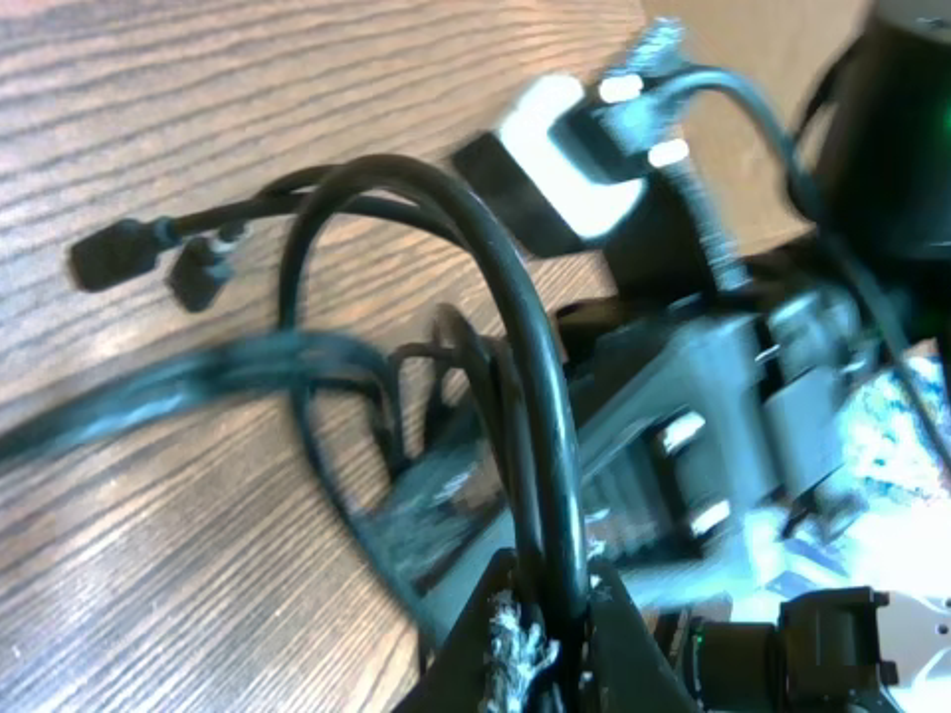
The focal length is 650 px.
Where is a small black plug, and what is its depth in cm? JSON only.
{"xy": [115, 254], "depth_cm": 21.3}
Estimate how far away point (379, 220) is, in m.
0.326
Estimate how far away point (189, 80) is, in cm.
24.9
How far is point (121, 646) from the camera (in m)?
0.193
